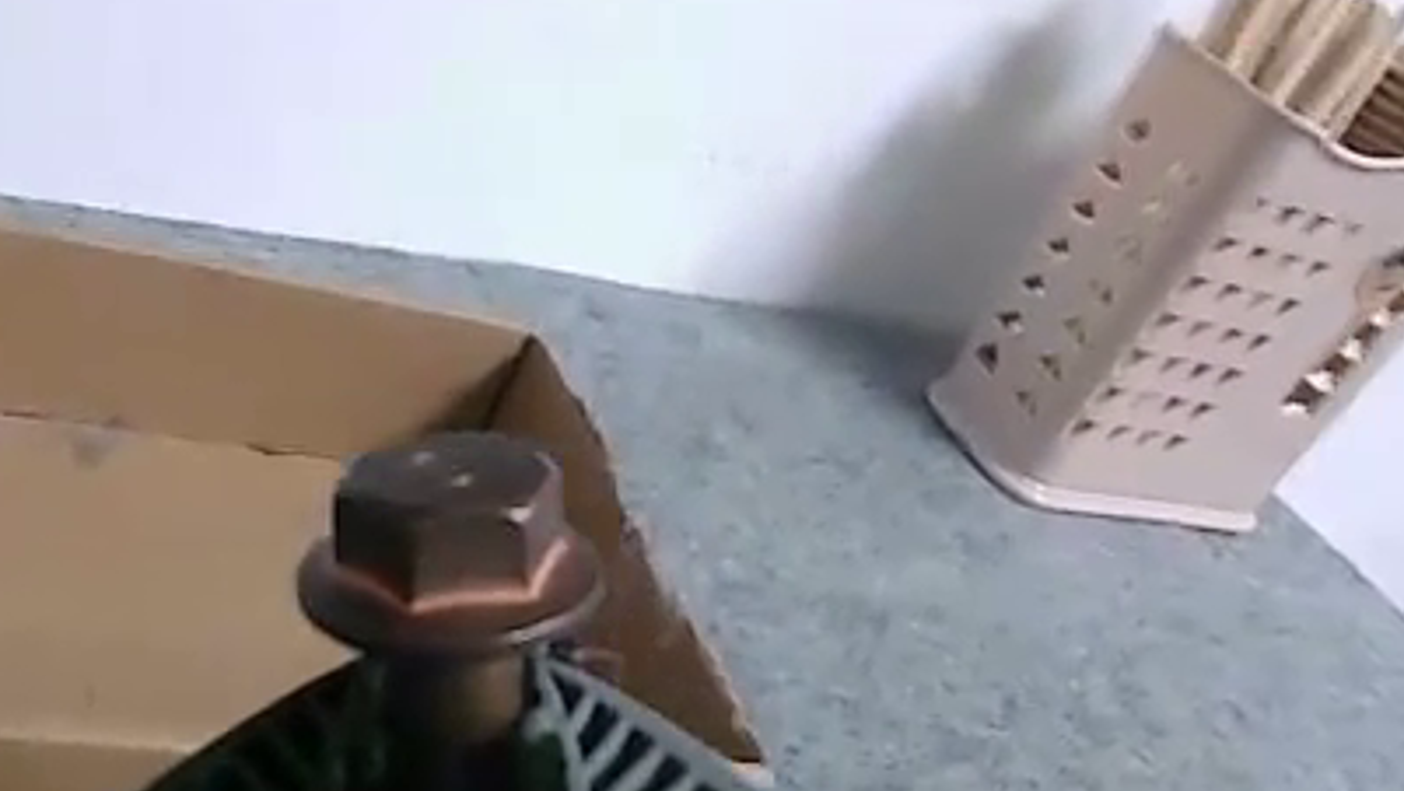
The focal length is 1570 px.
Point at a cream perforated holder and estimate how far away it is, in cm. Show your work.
Location: (1258, 232)
Endpoints: (1089, 509), (1392, 42)
Size in pixels = √((1392 - 1089)² + (509 - 42)²) = 557 px
Actual size ≈ 18.6 cm
Distance from the camera = focal length × actual size / size in pixels = 1570 × 18.6 / 557 = 52.4 cm
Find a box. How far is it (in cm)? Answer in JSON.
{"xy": [113, 425], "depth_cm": 39.1}
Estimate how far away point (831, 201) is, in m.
0.600
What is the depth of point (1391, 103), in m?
0.543
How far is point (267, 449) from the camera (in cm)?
40.8
